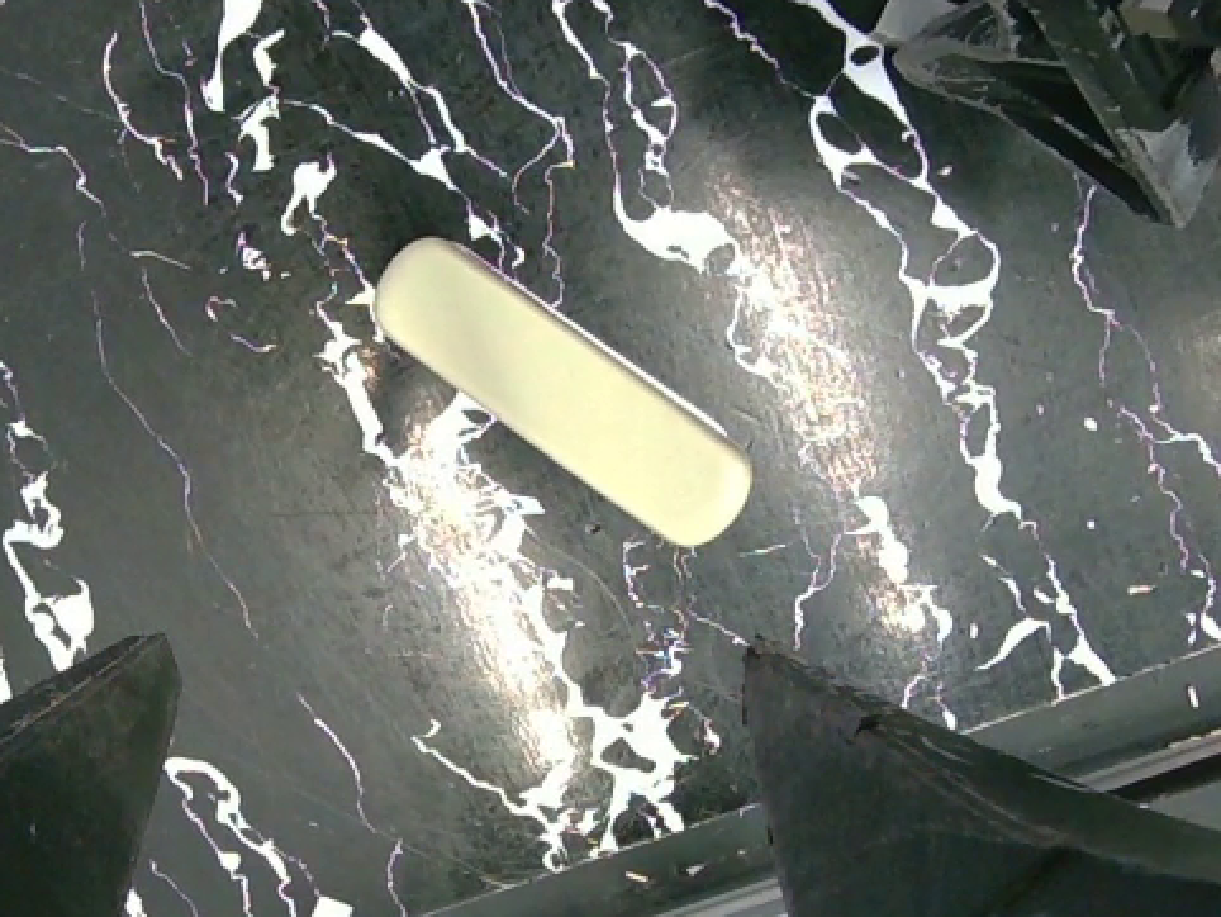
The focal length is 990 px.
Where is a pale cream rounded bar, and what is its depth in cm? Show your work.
Position in the image: (548, 378)
Edges: (389, 269), (738, 513)
Size in the image = sqrt((738 - 389)^2 + (513 - 269)^2) = 426 px
True size: about 10.3 cm
Distance from the camera = focal length * true size / size in the image = 990 * 10.3 / 426 = 23.9 cm
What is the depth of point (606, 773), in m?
0.32
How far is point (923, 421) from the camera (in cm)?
28.1
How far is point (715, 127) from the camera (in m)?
0.26
